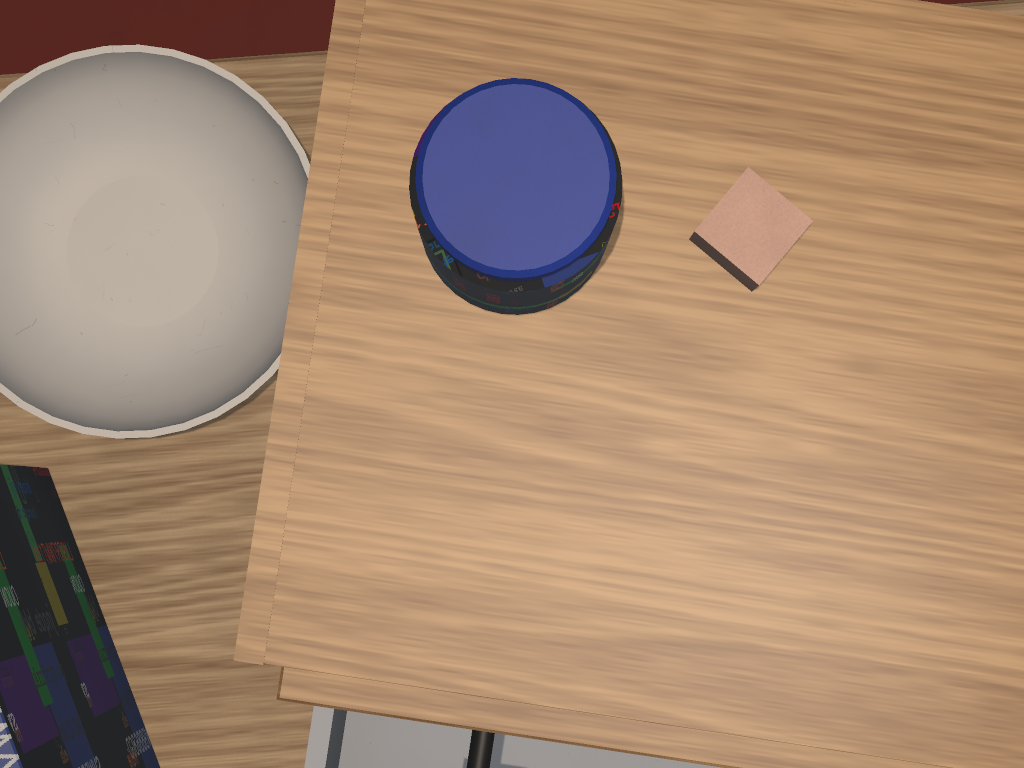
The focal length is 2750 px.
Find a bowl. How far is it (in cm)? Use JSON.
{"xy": [142, 240], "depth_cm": 119.6}
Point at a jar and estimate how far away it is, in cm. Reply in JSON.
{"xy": [515, 195], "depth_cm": 76.6}
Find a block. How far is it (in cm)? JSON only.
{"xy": [750, 229], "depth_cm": 86.1}
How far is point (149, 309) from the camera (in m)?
1.20
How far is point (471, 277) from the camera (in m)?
0.78
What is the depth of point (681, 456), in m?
0.89
